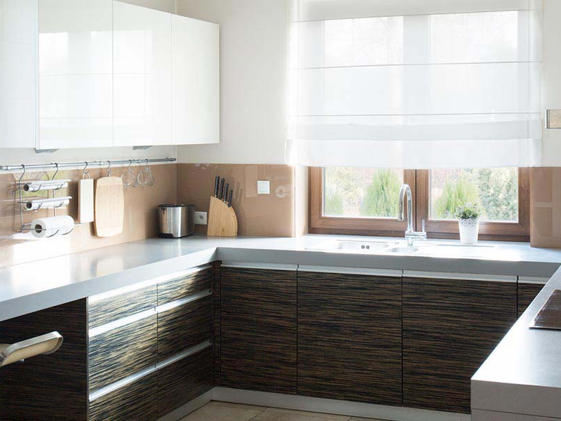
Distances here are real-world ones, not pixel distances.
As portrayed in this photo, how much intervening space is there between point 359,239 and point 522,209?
3.20 ft

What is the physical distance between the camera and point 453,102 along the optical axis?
15.1 feet

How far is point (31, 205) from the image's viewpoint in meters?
3.97

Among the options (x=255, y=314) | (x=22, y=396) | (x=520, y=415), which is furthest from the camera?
(x=255, y=314)

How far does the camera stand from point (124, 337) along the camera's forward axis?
3.79 metres

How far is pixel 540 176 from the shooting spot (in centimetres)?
448

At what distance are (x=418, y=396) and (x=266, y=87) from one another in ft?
6.89

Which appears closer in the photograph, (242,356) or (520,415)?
(520,415)

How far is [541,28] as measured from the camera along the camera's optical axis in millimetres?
4407

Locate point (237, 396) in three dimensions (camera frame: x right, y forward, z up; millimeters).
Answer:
(-244, 4631, -1050)

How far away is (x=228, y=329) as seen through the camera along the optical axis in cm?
454

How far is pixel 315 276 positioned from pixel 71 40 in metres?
1.71

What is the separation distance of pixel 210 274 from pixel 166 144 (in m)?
0.78

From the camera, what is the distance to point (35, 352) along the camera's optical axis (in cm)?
302

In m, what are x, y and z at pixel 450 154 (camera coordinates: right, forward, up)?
(0.97, 4.63, 0.32)

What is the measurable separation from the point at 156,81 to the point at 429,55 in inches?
61.1

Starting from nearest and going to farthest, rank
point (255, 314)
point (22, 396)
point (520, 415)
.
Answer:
point (520, 415) < point (22, 396) < point (255, 314)

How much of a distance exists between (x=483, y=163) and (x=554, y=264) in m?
0.86

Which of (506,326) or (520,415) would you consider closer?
(520,415)

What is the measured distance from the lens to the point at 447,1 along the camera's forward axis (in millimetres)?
4586

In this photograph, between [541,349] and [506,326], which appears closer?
[541,349]

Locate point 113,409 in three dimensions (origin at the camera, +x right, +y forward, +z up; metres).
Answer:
(-0.75, 3.71, -0.90)

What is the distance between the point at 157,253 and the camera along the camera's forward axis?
4.30m
